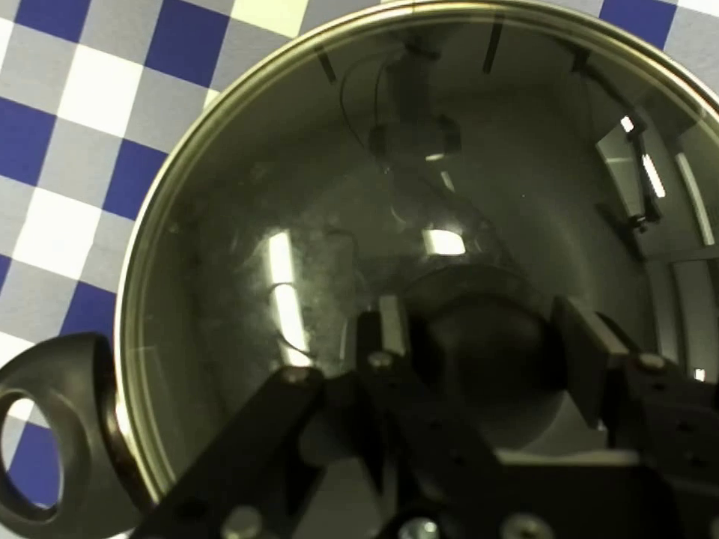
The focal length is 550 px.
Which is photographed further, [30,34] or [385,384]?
[30,34]

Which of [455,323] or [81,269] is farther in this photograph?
[81,269]

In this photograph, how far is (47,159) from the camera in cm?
33.3

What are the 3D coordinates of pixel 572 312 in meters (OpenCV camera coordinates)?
(0.061, 0.012, 0.156)

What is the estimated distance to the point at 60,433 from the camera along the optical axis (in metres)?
0.225

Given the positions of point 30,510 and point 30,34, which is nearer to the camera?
point 30,510

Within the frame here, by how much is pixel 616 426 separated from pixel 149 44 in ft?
1.049

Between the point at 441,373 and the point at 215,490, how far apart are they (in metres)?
0.079

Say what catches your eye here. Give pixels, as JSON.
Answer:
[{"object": "glass lid", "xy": [459, 203]}]

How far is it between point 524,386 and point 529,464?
0.197 feet

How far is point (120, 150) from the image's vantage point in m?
0.330

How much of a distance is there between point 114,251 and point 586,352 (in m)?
0.281

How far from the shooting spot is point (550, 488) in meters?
0.089

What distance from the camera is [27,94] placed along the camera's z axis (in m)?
0.333

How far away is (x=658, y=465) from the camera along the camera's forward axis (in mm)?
87

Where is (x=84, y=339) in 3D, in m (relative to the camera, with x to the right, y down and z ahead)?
(-0.118, 0.030, 0.239)

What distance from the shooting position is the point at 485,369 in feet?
0.501

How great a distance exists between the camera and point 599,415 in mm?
136
